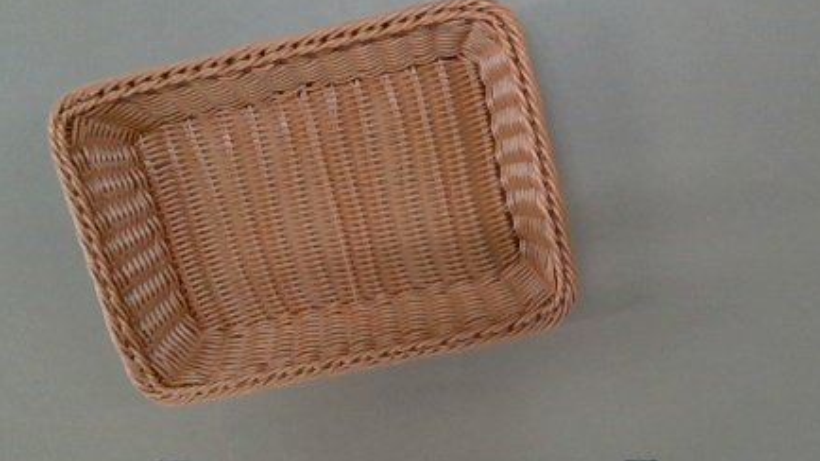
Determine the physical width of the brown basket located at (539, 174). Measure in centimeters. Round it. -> 24 centimeters
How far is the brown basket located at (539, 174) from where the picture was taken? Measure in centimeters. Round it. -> 52 centimeters
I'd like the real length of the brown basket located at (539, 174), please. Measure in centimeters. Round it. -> 34 centimeters
